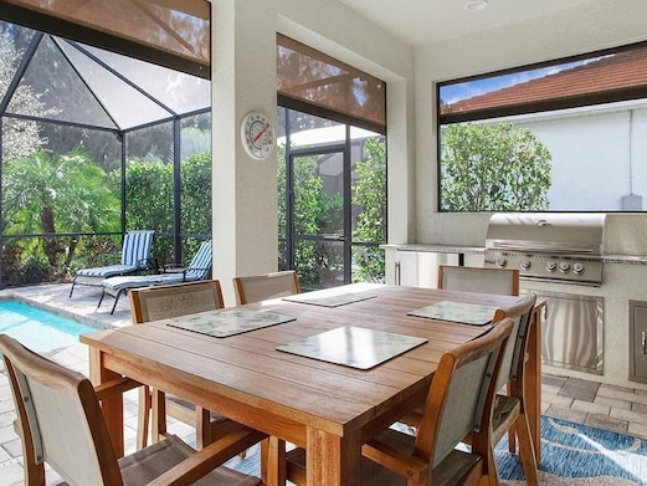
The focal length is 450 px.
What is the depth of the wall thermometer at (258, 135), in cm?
316.6
